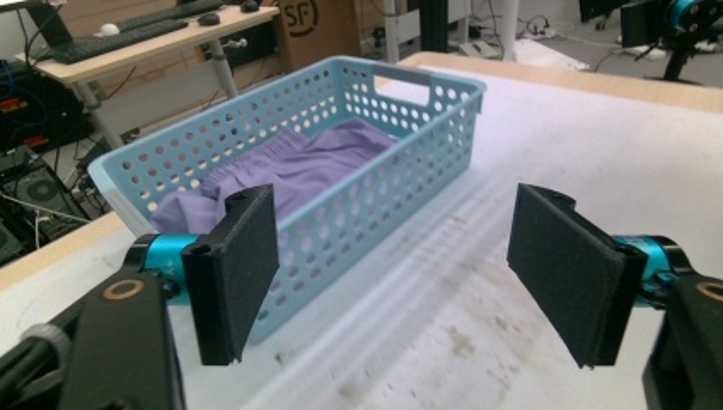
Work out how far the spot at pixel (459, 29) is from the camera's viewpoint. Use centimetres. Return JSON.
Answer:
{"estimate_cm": 269.5}
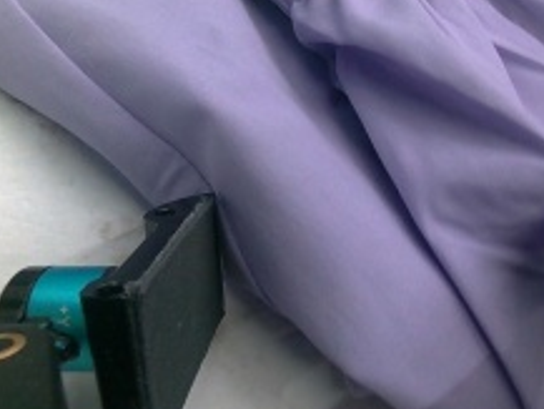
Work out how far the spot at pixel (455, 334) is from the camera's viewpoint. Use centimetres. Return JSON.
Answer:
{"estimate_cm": 9.0}
